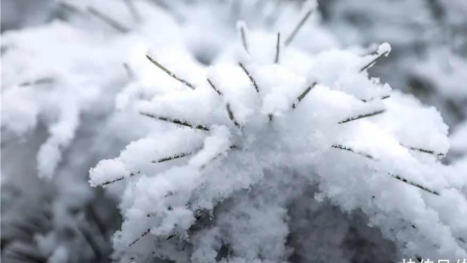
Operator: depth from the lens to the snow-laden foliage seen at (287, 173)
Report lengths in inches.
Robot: It's roughly 7.8 in from the lens.
